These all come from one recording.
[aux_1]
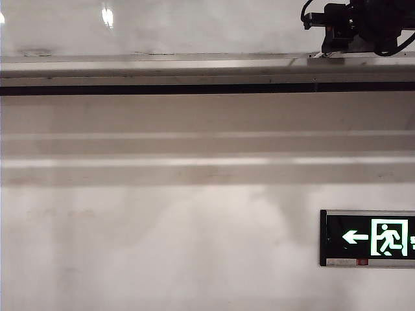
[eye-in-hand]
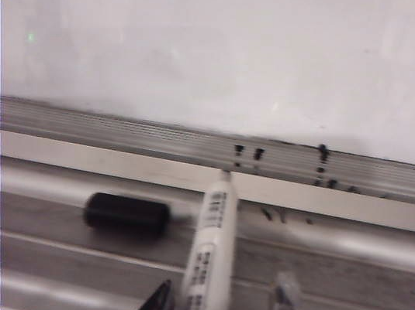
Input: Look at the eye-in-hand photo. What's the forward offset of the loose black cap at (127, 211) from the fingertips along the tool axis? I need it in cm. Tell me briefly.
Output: The loose black cap at (127, 211) is 5 centimetres ahead.
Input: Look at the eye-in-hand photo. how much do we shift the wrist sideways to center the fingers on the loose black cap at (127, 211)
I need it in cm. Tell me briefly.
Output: I'd say 5 centimetres to the left.
